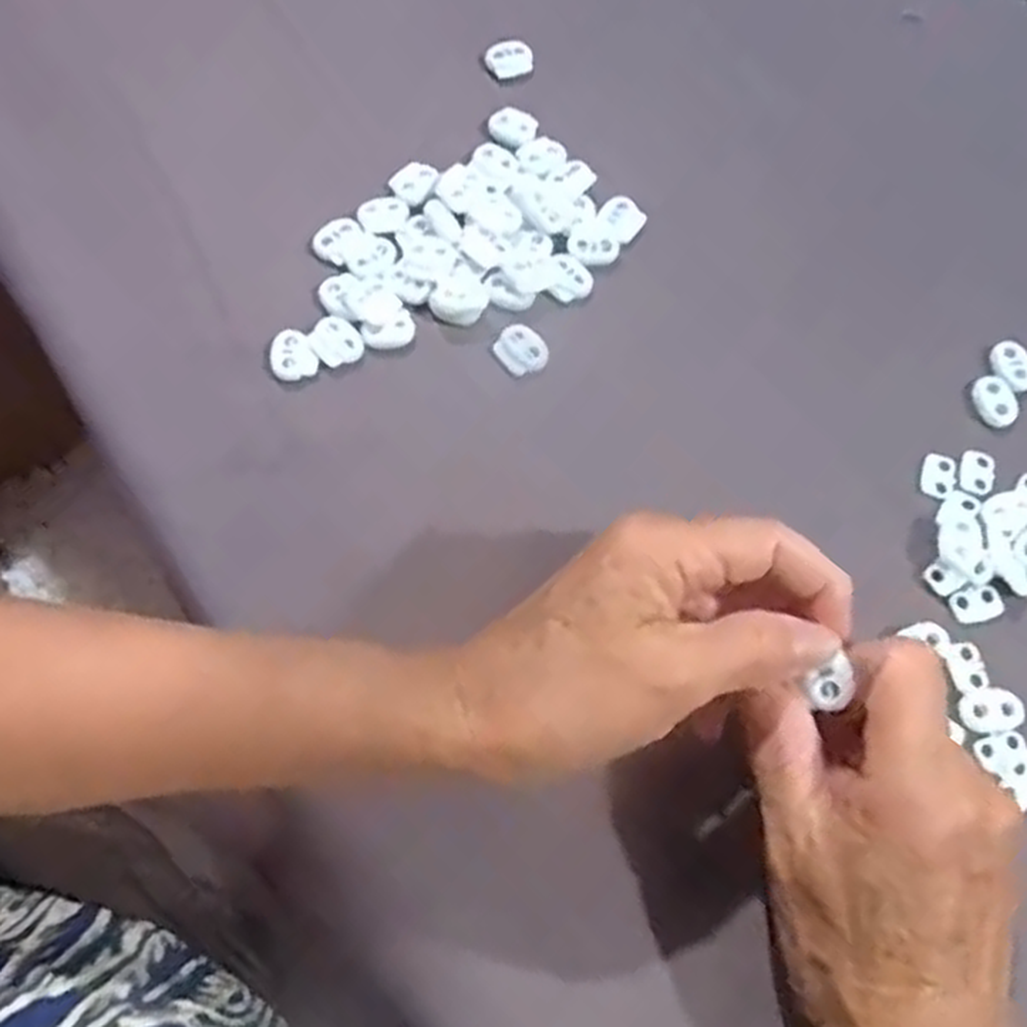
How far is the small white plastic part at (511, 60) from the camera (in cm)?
45.7
